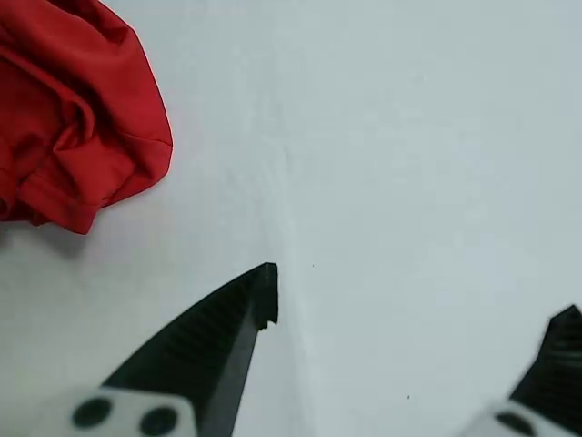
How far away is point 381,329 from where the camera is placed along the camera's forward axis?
0.290 m

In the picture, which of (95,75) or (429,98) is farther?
(429,98)

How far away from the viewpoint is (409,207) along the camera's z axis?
0.306m

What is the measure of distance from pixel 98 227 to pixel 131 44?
118 millimetres

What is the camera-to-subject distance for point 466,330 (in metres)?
0.299

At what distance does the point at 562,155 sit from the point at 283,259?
239mm

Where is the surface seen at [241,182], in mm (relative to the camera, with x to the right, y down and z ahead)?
(-42, -26, 290)

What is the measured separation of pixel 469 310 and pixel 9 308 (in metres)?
0.311

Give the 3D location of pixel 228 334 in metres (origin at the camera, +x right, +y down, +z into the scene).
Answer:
(-0.018, 0.028, 0.100)

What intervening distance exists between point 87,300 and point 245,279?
0.190m

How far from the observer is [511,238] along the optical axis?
0.313m

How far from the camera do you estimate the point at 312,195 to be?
0.296 meters

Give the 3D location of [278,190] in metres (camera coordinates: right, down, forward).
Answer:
(-0.016, -0.020, 0.293)

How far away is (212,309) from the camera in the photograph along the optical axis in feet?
0.357

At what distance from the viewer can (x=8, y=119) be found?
0.239 meters

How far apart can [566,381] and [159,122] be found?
25.5 cm

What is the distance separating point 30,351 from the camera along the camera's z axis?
258 millimetres

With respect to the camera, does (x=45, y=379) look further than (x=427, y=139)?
No

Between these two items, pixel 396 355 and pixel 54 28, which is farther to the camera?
pixel 396 355

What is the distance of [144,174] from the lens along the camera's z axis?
10.71 inches

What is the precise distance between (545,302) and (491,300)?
0.143ft
